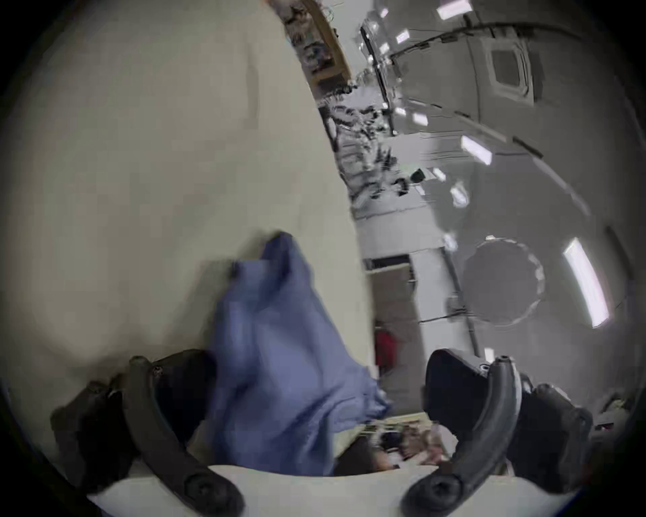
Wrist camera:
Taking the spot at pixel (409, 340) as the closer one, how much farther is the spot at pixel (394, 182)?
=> Close to 1.26 m.
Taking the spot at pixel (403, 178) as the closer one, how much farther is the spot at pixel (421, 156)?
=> Close to 2.73 m.
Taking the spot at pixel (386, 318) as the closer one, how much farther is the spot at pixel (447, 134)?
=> Close to 3.11 m.
